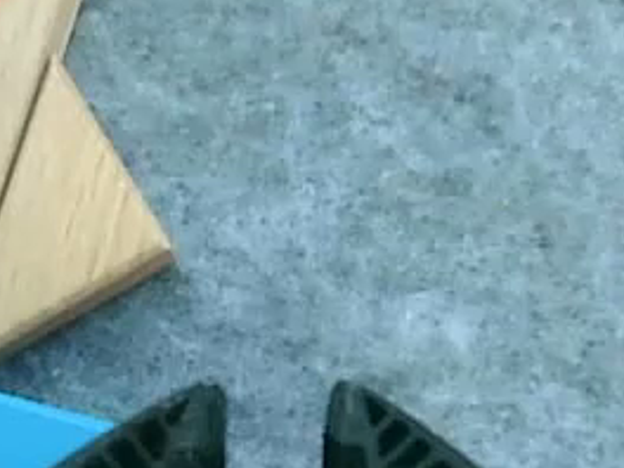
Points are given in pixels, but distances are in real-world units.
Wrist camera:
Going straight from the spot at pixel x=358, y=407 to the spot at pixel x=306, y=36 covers 6.3 cm.
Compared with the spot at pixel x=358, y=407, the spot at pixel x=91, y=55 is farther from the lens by 3.5 cm.
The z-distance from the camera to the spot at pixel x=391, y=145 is 15.7 cm.
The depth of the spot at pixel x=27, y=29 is 15.1 cm.
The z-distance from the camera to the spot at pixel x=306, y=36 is 16.1 cm.
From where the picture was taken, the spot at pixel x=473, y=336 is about 15.0 cm away.
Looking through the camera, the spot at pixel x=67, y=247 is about 14.3 cm away.
